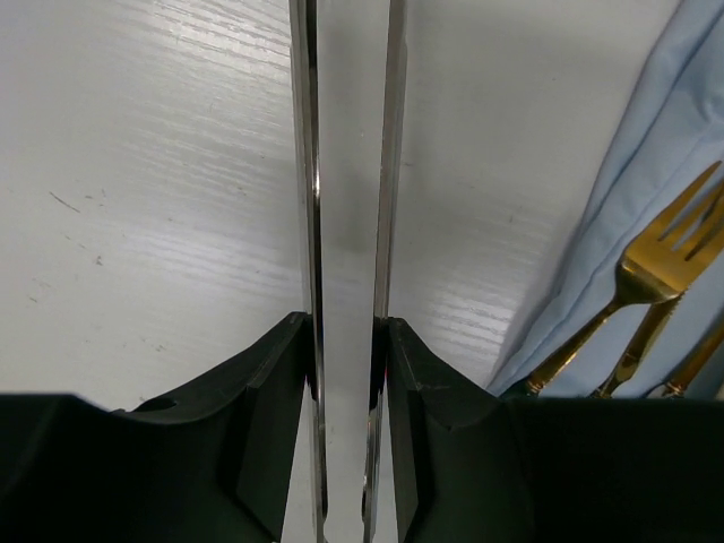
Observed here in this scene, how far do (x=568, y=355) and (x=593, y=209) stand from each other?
0.061 metres

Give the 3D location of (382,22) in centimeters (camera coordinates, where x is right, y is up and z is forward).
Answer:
(0.7, 8.1, 14.0)

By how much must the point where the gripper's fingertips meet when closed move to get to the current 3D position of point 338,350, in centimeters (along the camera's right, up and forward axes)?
(-0.4, -1.5, 4.2)

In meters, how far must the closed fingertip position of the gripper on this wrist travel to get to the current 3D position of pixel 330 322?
0.037

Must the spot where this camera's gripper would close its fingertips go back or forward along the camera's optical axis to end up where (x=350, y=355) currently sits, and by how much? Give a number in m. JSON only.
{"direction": "forward", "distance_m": 0.043}

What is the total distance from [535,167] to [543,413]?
144 mm

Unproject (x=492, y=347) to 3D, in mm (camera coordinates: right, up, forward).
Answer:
(57, -31, 192)

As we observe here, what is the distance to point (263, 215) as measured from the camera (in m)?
0.165

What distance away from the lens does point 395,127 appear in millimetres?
153

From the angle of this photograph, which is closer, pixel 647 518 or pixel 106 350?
pixel 647 518

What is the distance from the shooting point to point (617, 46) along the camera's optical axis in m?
0.144

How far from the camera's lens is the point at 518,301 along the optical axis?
0.599 feet

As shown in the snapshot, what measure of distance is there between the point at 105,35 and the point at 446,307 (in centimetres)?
15.3

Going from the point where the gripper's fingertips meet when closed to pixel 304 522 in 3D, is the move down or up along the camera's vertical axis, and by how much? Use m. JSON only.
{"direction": "down", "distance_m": 0.116}

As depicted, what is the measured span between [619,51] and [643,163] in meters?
0.038

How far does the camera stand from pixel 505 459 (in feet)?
0.118

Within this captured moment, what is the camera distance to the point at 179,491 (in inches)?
2.21

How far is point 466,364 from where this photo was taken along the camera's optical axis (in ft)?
0.643

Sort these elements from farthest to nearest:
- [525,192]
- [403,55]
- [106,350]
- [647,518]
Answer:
1. [106,350]
2. [525,192]
3. [403,55]
4. [647,518]

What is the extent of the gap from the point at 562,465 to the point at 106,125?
170 millimetres

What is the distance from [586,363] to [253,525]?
0.158m

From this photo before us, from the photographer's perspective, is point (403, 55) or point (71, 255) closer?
point (403, 55)

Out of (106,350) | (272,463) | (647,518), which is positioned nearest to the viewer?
(647,518)

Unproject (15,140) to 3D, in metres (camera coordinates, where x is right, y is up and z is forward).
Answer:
(-0.120, 0.047, 0.152)

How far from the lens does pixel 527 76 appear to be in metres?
0.148

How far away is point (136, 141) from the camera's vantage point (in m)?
0.153

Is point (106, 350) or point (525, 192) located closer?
point (525, 192)
